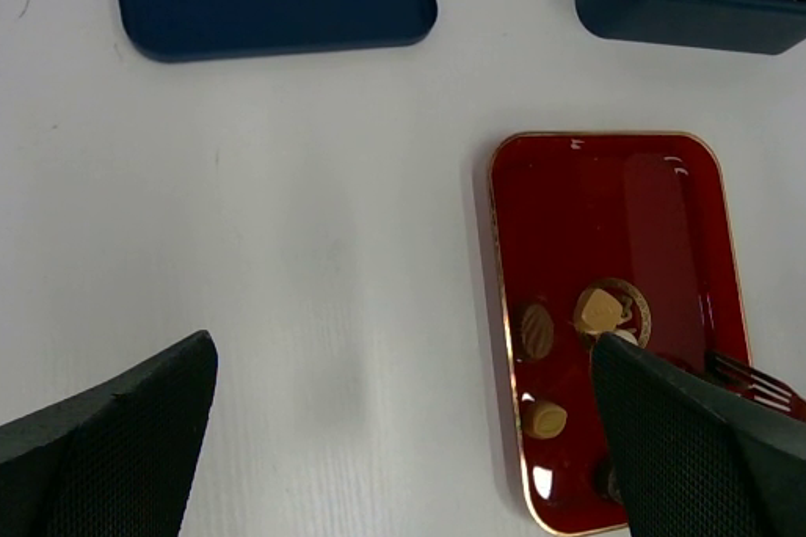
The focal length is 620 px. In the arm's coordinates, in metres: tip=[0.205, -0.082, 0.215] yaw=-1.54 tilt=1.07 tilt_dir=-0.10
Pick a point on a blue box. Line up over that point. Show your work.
Blue box: at (700, 21)
Going straight down, the gripper lands at: (322, 373)
Error right in the image ≈ 0.238 m
Error up in the image ≈ 0.230 m
Image right, in the arm's axes = (cos(yaw), sin(yaw)) = (cos(-1.54), sin(-1.54)) = (0.031, -1.000)
Image up, in the arm's axes = (-sin(yaw), cos(yaw)) = (1.000, 0.031)
Move = error right × image right + error up × image up = 0.238 × (0.031, -1.000) + 0.230 × (1.000, 0.031) = (0.237, -0.231) m
New position = tip + move = (0.205, -0.082) + (0.237, -0.231) = (0.442, -0.313) m
Length of the move = √(0.237² + (-0.231)²) = 0.331 m
Lined up before moving (within 0.02 m)? 0.331 ≥ 0.02, so no
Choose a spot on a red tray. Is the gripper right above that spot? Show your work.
Red tray: at (606, 203)
Going straight down, the gripper lands at: (322, 373)
Error right in the image ≈ 0.180 m
Error up in the image ≈ 0.110 m
Image right, in the arm's axes = (cos(yaw), sin(yaw)) = (cos(-1.54), sin(-1.54)) = (0.031, -1.000)
Image up, in the arm's axes = (-sin(yaw), cos(yaw)) = (1.000, 0.031)
Move = error right × image right + error up × image up = 0.180 × (0.031, -1.000) + 0.110 × (1.000, 0.031) = (0.116, -0.177) m
New position = tip + move = (0.205, -0.082) + (0.116, -0.177) = (0.321, -0.259) m
Length of the move = √(0.116² + (-0.177)²) = 0.212 m
Lined up (within 0.02 m)? 0.212 ≥ 0.02, so no
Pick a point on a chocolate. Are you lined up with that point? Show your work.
Chocolate: at (606, 308)
Going straight down, the gripper lands at: (322, 373)
Error right in the image ≈ 0.171 m
Error up in the image ≈ 0.040 m
Image right, in the arm's axes = (cos(yaw), sin(yaw)) = (cos(-1.54), sin(-1.54)) = (0.031, -1.000)
Image up, in the arm's axes = (-sin(yaw), cos(yaw)) = (1.000, 0.031)
Move = error right × image right + error up × image up = 0.171 × (0.031, -1.000) + 0.040 × (1.000, 0.031) = (0.045, -0.170) m
New position = tip + move = (0.205, -0.082) + (0.045, -0.170) = (0.250, -0.252) m
Length of the move = √(0.045² + (-0.170)²) = 0.176 m
Lined up (within 0.02 m)? 0.176 ≥ 0.02, so no
